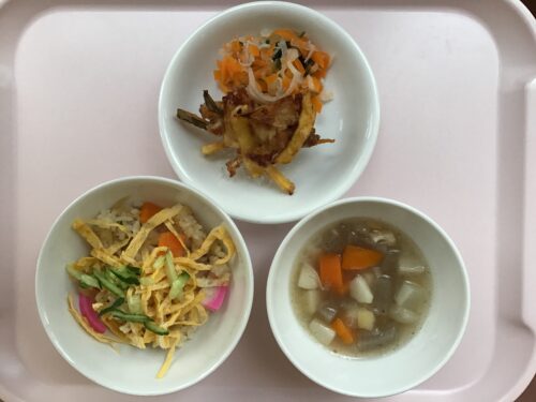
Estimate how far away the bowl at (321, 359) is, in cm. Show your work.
Endpoints: (265, 294), (470, 294)
Actual size ≈ 13.1 cm
Size in the image = 470 − 265 = 205 px
Focal length ≈ 480 px
Depth = focal length × actual size ÷ size in the image = 480 × 13.1 ÷ 205 = 30.7 cm
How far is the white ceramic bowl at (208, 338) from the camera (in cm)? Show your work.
Endpoints: (144, 175), (144, 395)
Actual size ≈ 14.1 cm
Size in the image = 395 − 175 = 220 px
Depth = focal length × actual size ÷ size in the image = 480 × 14.1 ÷ 220 = 30.8 cm
